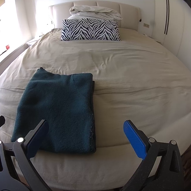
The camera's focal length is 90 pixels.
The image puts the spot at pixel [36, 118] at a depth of 7.6in.
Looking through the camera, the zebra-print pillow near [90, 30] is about 28.8in away.
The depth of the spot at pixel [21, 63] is 17.8in.
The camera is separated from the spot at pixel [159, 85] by 13.6in.
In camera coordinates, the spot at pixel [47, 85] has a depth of 10.5in.
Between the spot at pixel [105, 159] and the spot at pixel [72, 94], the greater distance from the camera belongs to the spot at pixel [72, 94].
